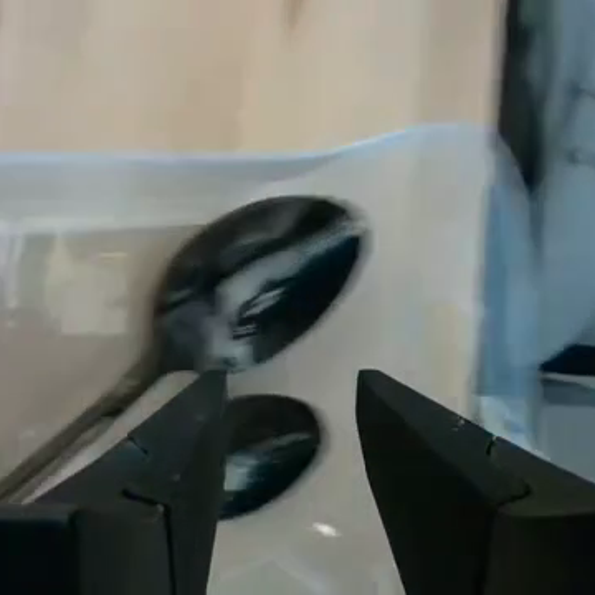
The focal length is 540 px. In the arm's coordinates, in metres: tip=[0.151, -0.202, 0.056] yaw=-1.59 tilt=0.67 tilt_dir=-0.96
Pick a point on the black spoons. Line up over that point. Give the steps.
Black spoons: at (255, 306)
Where the gripper would land: (171, 369)
Error right in the image ≈ 0.018 m
Error up in the image ≈ 0.019 m
Image right, in the arm's axes = (cos(yaw), sin(yaw)) = (cos(-1.59), sin(-1.59)) = (-0.019, -1.000)
Image up, in the arm's axes = (-sin(yaw), cos(yaw)) = (1.000, -0.019)
Move = error right × image right + error up × image up = 0.018 × (-0.019, -1.000) + 0.019 × (1.000, -0.019) = (0.019, -0.018) m
Target = tip + move = (0.151, -0.202) + (0.019, -0.018) = (0.170, -0.220) m
Distance to move = √(0.019² + (-0.018)²) = 0.026 m
Lined up already (within 0.02 m)? 0.026 ≥ 0.02, so no
